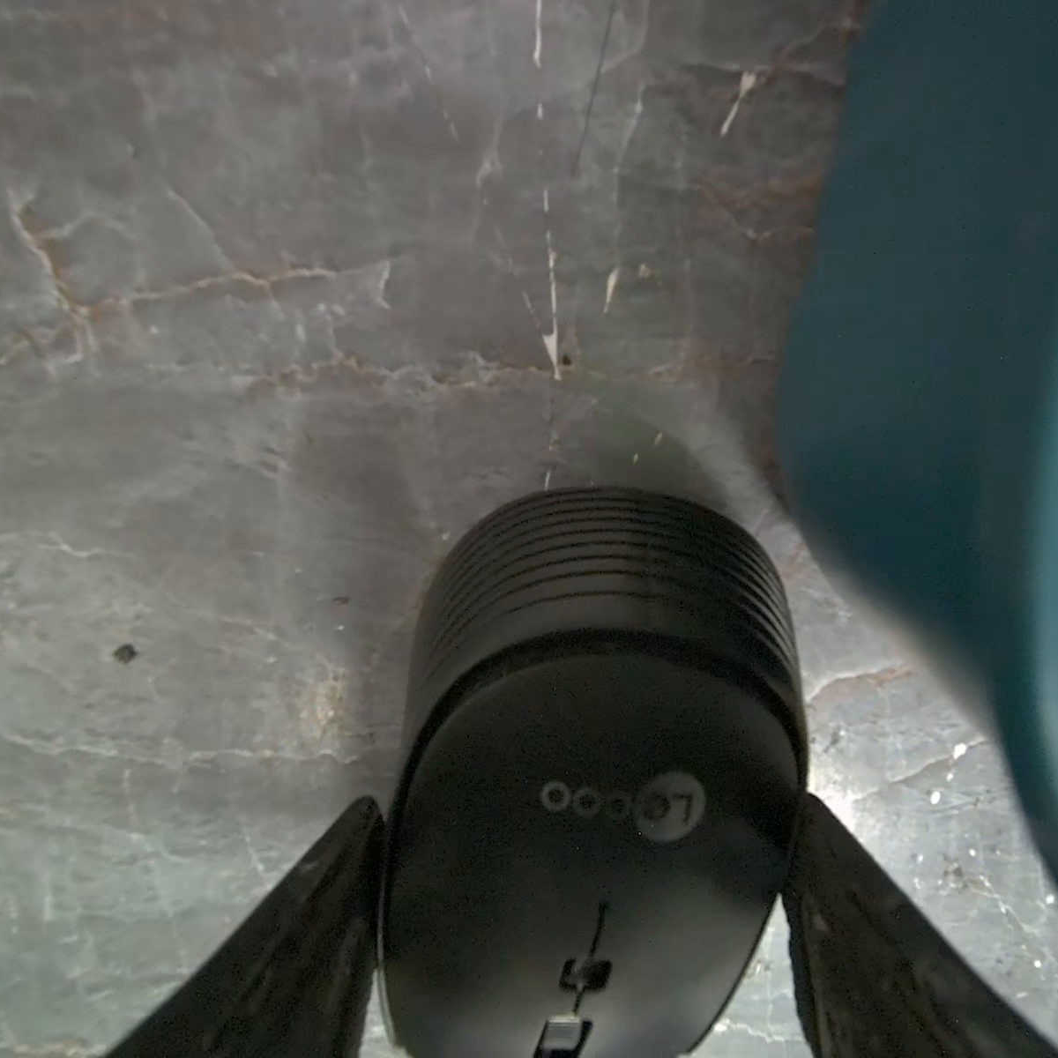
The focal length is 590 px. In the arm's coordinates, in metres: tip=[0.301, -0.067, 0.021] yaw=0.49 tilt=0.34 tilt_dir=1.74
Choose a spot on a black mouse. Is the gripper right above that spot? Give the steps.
Black mouse: at (540, 967)
Where the gripper would land: (583, 840)
Error right in the picture ≈ -0.008 m
Error up in the picture ≈ -0.005 m
Picture right, in the arm's axes = (cos(yaw), sin(yaw)) = (cos(0.49), sin(0.49)) = (0.882, 0.471)
Picture up, in the arm's axes = (-sin(yaw), cos(yaw)) = (-0.471, 0.882)
Move = error right × picture right + error up × picture up = -0.008 × (0.882, 0.471) + (-0.005) × (-0.471, 0.882) = (-0.005, -0.008) m
New position = tip + move = (0.301, -0.067) + (-0.005, -0.008) = (0.296, -0.075) m
Distance to move = √((-0.005)² + (-0.008)²) = 0.009 m
Lined up (within 0.02 m)? 0.009 < 0.02, so yes
